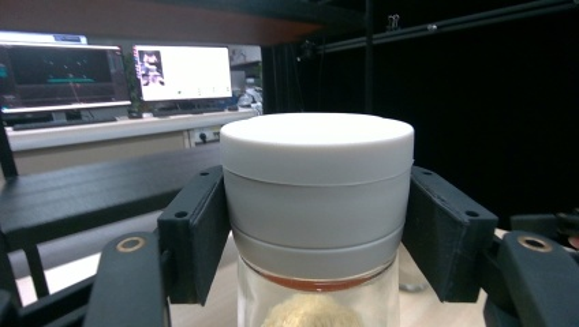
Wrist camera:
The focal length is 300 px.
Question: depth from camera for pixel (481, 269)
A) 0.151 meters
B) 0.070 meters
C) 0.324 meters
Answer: B

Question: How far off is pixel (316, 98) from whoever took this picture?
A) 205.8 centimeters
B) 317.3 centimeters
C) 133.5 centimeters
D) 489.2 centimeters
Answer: C

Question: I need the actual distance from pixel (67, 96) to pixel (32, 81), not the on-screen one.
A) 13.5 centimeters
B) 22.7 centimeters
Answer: A

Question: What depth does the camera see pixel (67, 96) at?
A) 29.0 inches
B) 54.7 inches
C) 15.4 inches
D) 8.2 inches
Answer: B

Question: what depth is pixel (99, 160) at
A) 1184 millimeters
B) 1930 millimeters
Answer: A

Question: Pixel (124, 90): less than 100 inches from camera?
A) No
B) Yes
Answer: B

